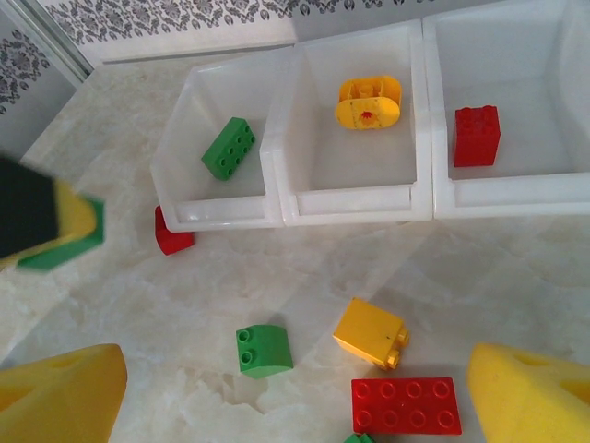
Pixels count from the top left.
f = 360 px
Query: To push the red lego seen at (388, 405) off the nearer of the photo's left and right edges, which side of it do I poke, left or right?
Result: left
Query: To crop the green lego seen at (263, 343) out of the photo while keeping the green brick seen at (224, 156), which edge should you trim from: top or bottom?
Result: bottom
Query: Suppose a bug flipped the camera feed horizontally. Would the yellow lego seen at (370, 332) then show up to the right or left of the green lego seen at (263, 343)?
Result: left
Query: If a lamp at the camera lit two equally pale objects, which would get more light, the green brick seen at (224, 156) or the yellow lego seen at (370, 332)?
Result: the yellow lego
Query: Held up as a printed transparency and seen from its printed side, which side of the green lego seen at (263, 343) would the yellow lego seen at (370, 332) be on, right or left?
Result: right
Query: To push the red lego seen at (388, 405) off the nearer of the photo's left and right edges, which side of it do I poke, left or right?
Result: left
